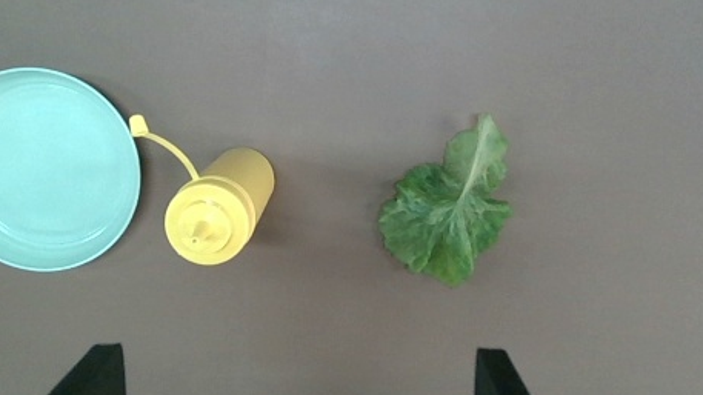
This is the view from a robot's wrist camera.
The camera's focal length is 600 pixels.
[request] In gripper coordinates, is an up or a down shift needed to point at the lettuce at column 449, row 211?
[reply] down
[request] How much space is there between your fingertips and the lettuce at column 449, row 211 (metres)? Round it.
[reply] about 0.43 m
